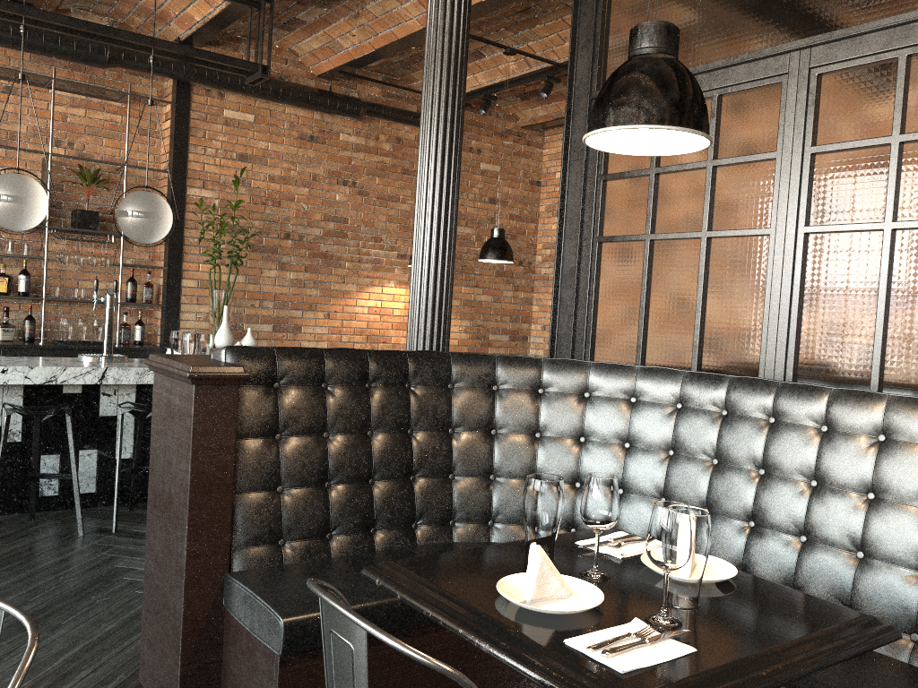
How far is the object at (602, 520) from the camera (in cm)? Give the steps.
Edge pixels: (599, 473), (599, 581)
True size ≈ 25.8 cm
Apparent size = 581 − 473 = 108 px
Focal length ≈ 800 px
Depth = focal length × true size / apparent size = 800 × 25.8 / 108 = 191.1 cm
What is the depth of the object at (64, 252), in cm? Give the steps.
Edge pixels: (64, 235), (64, 265)
True size ≈ 23.6 cm
Apparent size = 265 − 235 = 30 px
Depth = focal length × true size / apparent size = 800 × 23.6 / 30 = 629.3 cm
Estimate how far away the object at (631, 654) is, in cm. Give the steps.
Edge pixels: (564, 640), (696, 651)
True size ≈ 25.2 cm
Apparent size = √((696 − 564)² + (651 − 640)²) = 132 px
Depth = focal length × true size / apparent size = 800 × 25.2 / 132 = 152.7 cm
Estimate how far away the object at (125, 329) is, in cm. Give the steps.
Edge pixels: (125, 312), (125, 345)
True size ≈ 28.4 cm
Apparent size = 345 − 312 = 33 px
Depth = focal length × true size / apparent size = 800 × 28.4 / 33 = 688.5 cm
